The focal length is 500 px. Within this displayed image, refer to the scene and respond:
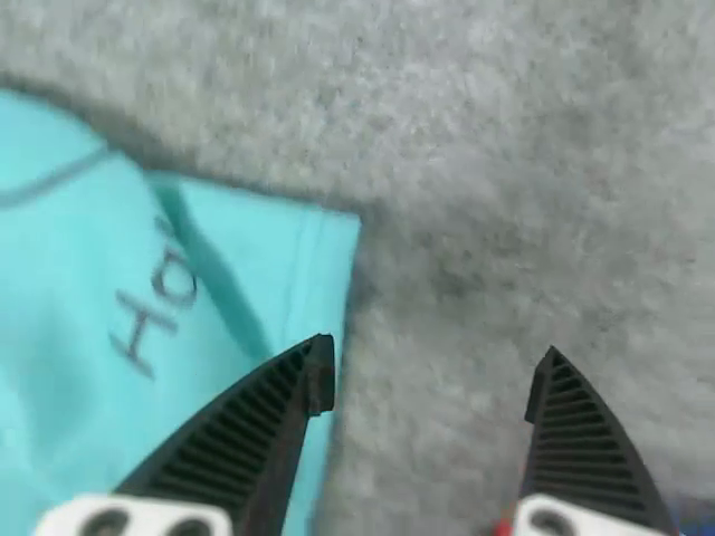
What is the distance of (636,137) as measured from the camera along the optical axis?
0.174 meters

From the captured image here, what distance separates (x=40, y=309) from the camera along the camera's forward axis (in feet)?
0.474

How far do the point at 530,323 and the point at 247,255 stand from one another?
9.9 cm

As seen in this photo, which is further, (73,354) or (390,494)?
(390,494)

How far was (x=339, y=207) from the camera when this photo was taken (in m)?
0.166

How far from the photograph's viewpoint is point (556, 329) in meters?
0.178

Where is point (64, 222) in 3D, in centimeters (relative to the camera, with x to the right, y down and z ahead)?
(-8.6, -1.3, 14.3)

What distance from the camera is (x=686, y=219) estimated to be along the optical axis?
0.588ft

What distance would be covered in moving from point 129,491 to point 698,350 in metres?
0.191

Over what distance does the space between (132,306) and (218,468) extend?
7.6 centimetres

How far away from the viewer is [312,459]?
16.8 centimetres

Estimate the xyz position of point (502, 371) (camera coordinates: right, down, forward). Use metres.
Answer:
(0.047, 0.036, 0.178)

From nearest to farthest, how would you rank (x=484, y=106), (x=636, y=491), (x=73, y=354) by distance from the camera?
(x=636, y=491), (x=73, y=354), (x=484, y=106)

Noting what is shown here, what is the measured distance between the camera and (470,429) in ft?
0.589

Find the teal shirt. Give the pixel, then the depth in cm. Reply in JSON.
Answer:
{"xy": [113, 370], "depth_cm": 14.6}

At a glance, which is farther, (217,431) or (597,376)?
(597,376)

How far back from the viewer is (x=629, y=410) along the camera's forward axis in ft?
0.607

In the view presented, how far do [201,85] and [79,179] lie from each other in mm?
46
